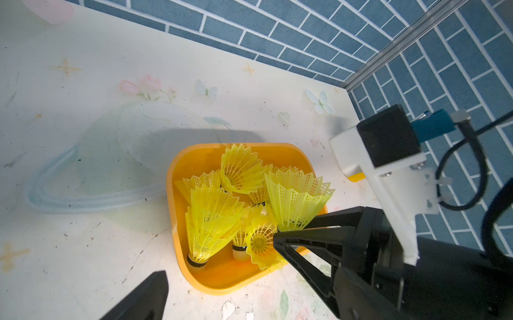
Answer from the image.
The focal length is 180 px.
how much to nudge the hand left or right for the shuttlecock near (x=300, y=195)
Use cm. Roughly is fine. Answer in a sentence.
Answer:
Lining my fingers up with the shuttlecock near (x=300, y=195) takes a sideways move of 5 cm right.
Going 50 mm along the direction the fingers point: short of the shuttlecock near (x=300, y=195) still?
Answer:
Yes
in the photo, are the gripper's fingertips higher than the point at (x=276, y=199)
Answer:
No.
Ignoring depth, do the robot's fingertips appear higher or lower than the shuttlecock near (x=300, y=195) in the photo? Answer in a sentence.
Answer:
In the photo, the robot's fingertips appear lower than the shuttlecock near (x=300, y=195).
